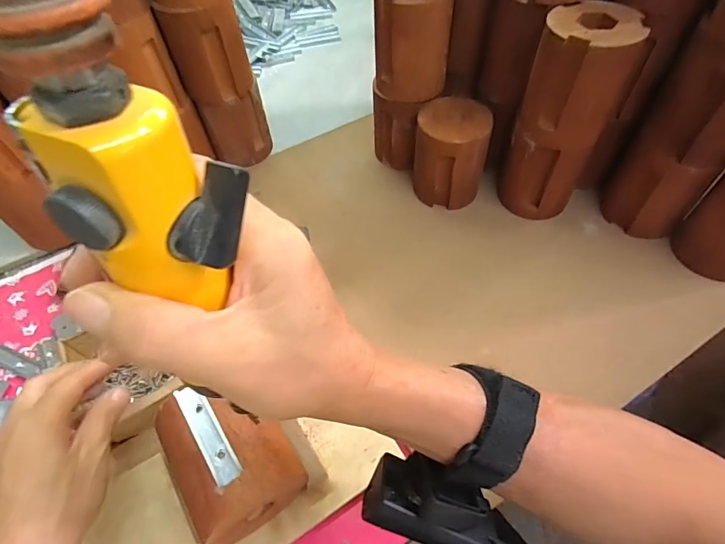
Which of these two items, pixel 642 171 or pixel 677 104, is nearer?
pixel 677 104

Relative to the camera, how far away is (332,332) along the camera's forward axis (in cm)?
16.4

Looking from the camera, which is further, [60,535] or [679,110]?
[679,110]

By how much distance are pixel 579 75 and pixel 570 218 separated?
0.580 feet

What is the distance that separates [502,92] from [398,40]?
0.122 meters

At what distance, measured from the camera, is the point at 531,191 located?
45.3 centimetres

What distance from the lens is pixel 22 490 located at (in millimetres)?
233

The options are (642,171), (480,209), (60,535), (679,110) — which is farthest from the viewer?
(480,209)

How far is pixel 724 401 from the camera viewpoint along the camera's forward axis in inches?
40.68

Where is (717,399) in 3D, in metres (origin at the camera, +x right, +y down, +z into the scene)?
(0.899, 0.324, 1.052)

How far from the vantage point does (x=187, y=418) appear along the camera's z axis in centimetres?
29.2

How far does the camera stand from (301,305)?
151 mm

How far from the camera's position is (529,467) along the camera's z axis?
201 mm

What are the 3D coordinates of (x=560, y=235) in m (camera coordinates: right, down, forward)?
(0.218, -0.040, 0.457)

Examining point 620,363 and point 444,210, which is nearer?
point 620,363

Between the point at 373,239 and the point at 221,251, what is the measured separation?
358mm

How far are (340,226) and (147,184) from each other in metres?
0.380

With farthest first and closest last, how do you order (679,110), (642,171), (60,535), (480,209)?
(480,209) > (642,171) > (679,110) > (60,535)

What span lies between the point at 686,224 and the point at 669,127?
0.104 m

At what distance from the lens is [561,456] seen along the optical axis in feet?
0.646

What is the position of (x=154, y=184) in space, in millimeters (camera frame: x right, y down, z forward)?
(-54, -23, 108)

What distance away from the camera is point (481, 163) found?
0.453 m

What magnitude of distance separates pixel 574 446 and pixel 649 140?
327mm
